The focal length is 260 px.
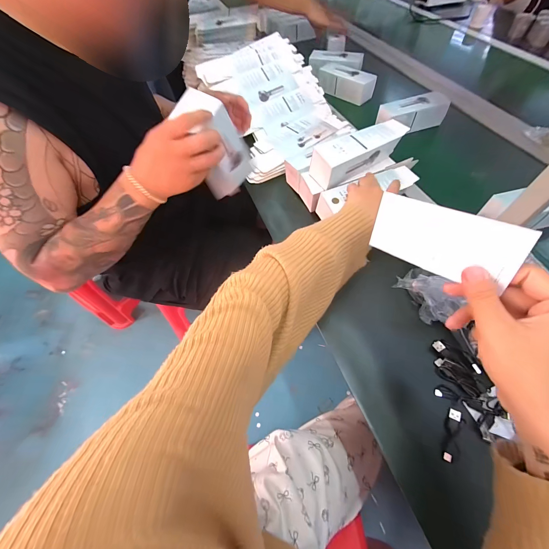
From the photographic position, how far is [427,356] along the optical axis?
0.39 m

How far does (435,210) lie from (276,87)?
27.14 inches

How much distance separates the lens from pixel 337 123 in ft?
2.22

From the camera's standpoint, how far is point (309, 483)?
44.9cm

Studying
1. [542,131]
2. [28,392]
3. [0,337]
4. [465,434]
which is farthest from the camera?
[0,337]

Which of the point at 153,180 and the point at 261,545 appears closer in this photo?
the point at 261,545

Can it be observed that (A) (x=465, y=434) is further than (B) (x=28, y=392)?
No

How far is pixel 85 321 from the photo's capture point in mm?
1223

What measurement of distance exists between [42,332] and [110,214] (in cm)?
124.2

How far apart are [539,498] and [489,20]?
5.867 feet

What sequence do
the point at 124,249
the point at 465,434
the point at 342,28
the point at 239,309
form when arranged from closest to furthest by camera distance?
the point at 239,309 → the point at 465,434 → the point at 124,249 → the point at 342,28

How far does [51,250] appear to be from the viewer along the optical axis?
395mm

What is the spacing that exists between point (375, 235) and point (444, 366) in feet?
0.81

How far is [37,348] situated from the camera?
3.903ft

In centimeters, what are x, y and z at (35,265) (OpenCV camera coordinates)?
(-37.3, -1.4, 40.4)

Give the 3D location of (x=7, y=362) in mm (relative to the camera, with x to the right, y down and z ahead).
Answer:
(-1262, 415, 1224)

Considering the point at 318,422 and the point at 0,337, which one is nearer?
the point at 318,422

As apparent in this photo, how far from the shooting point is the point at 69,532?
0.13m

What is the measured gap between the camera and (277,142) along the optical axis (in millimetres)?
659

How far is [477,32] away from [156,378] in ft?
5.41

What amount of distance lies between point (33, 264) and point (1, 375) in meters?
1.25

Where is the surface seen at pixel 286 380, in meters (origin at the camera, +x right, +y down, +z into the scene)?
(0.052, 0.447, 1.085)

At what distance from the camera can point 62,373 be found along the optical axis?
3.872 feet
